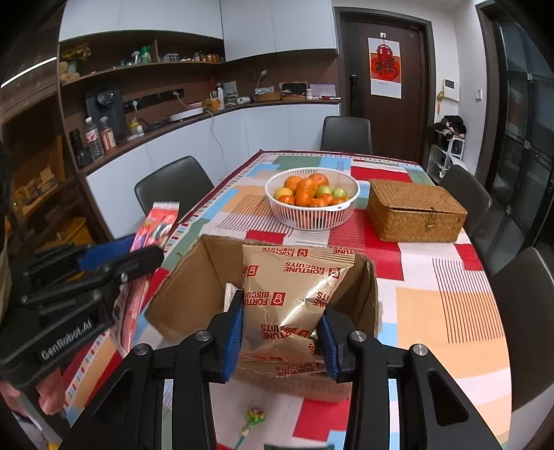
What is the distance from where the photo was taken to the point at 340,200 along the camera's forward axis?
51.5 cm

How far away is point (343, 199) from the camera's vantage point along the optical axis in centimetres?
54.1

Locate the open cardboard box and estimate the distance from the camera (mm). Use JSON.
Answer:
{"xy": [194, 287], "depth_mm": 276}

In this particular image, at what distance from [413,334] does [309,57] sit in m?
2.195

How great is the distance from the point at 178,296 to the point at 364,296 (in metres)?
0.228

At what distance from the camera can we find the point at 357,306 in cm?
25.7

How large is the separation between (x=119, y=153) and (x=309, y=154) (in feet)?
3.097

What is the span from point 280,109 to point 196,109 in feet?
2.560

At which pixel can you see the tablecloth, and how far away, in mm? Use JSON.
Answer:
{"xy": [450, 312], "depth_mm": 290}

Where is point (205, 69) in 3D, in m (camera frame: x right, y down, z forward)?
(-0.744, -1.681, 1.529)

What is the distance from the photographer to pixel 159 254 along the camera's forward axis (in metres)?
0.135

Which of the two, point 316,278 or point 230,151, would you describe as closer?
point 316,278

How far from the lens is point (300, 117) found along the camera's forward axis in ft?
5.379

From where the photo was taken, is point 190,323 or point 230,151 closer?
point 190,323

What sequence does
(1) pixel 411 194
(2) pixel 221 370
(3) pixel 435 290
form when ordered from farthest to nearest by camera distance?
(1) pixel 411 194 > (3) pixel 435 290 > (2) pixel 221 370

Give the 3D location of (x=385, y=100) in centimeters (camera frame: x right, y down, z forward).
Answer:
(107.5, -141.1, 164.6)

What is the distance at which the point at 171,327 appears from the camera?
0.225m

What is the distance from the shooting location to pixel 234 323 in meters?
0.089

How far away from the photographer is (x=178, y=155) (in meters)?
1.129
